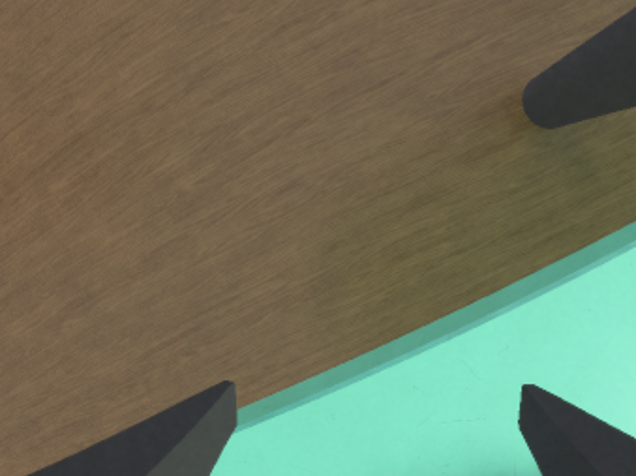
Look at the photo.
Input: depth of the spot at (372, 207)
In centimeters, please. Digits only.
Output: 85.5
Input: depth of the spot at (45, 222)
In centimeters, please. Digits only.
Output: 95.4
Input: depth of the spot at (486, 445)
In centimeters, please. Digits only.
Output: 21.1
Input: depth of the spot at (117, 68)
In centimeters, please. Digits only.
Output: 89.5
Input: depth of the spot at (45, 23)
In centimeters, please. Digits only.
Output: 90.8
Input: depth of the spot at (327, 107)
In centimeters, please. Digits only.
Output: 84.7
